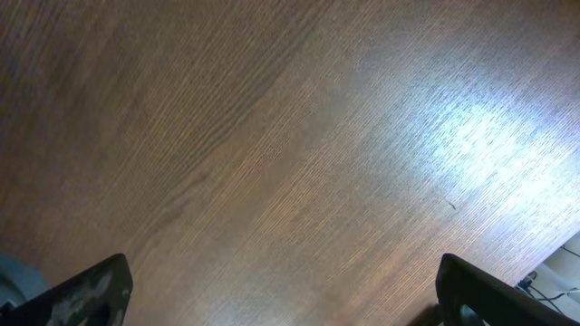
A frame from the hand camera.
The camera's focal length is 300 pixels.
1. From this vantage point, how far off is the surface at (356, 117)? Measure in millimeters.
280 millimeters
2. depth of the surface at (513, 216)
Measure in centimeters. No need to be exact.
33 centimeters
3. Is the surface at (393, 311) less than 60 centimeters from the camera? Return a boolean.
true
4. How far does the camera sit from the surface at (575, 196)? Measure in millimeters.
321 millimeters
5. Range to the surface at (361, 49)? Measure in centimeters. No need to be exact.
26 centimeters
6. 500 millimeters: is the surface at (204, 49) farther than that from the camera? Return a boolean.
false
